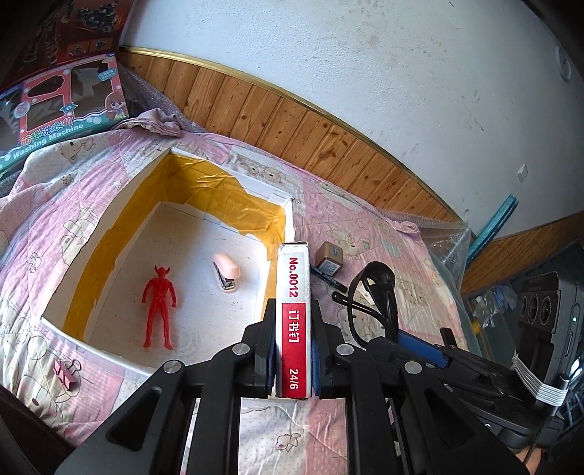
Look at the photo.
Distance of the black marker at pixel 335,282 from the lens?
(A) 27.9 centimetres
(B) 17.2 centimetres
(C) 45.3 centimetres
C
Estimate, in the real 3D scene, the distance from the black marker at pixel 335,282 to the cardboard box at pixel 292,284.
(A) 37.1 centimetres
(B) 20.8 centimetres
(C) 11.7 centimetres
A
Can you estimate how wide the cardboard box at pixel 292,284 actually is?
1.4 centimetres
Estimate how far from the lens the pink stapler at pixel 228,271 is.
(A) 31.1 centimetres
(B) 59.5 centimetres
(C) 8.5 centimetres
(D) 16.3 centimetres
A
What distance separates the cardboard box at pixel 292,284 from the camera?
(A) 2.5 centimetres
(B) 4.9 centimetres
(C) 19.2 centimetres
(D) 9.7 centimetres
D
